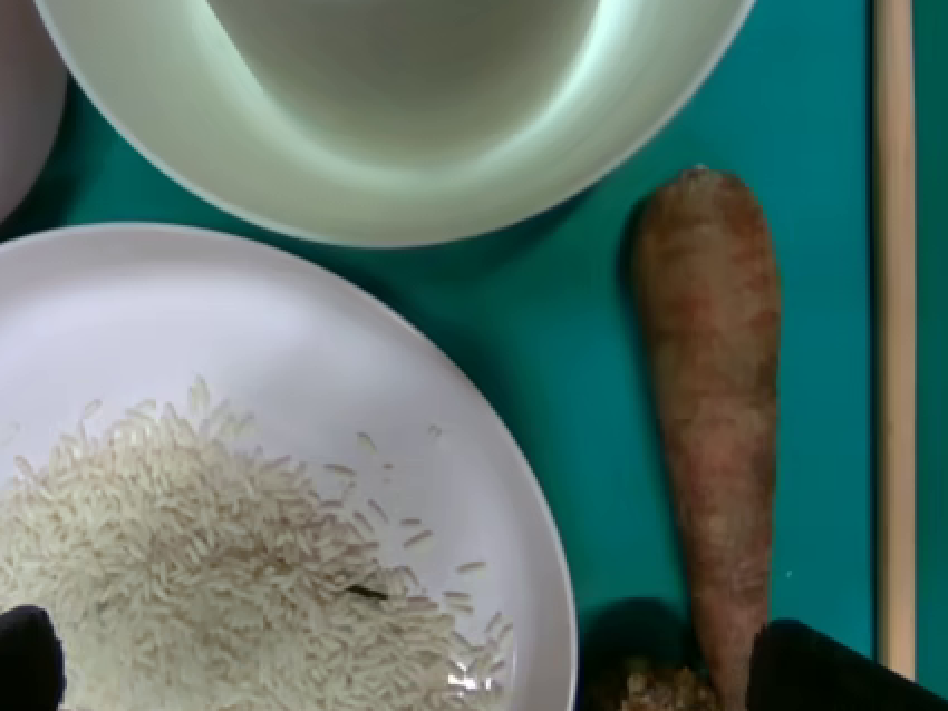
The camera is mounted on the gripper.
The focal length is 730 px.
> Follow the gripper's pointing line: does it get within 0.57 in of the teal tray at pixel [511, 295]?
Options: Yes | No
No
> With 1.7 in more along my pointing direction, would I still be short of the teal tray?
Options: No | Yes
Yes
